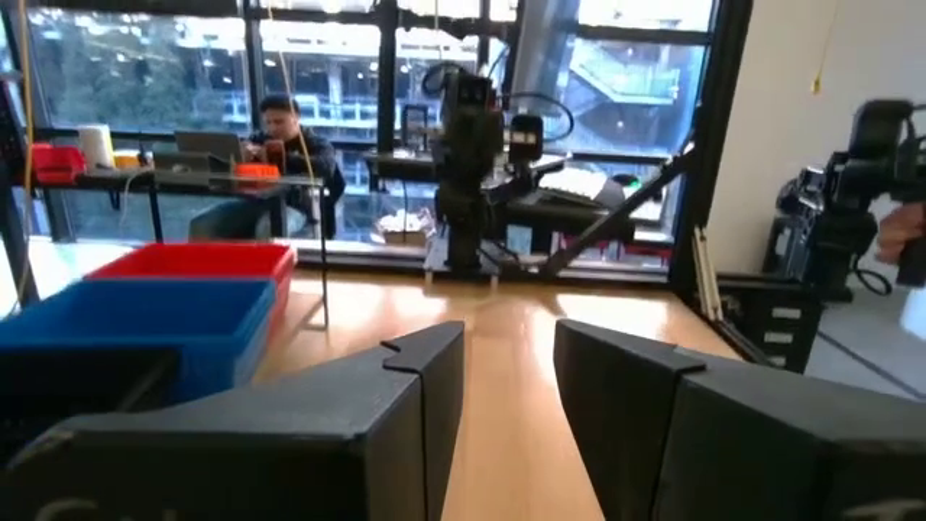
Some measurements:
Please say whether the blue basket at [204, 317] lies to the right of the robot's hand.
no

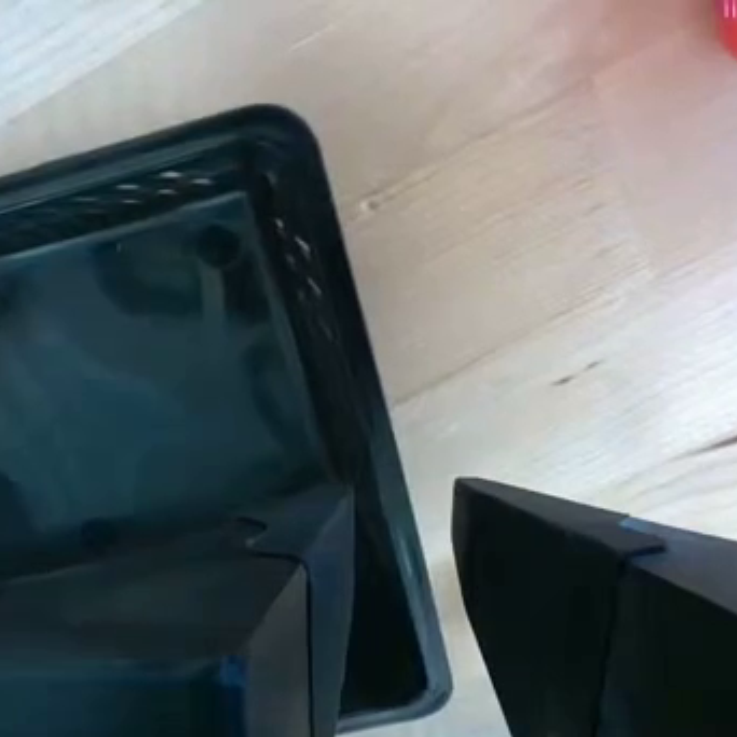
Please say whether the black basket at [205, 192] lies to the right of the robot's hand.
no

